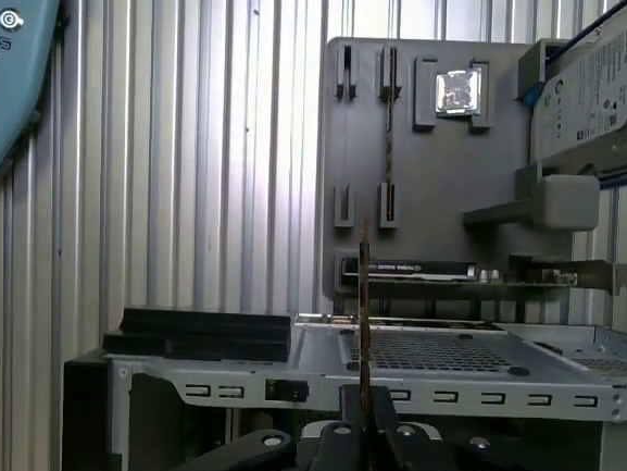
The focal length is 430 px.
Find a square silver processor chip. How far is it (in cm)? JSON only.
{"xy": [458, 87], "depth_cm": 34.5}
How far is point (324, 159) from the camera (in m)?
0.35
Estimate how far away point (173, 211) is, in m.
0.36
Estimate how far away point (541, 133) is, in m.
0.33
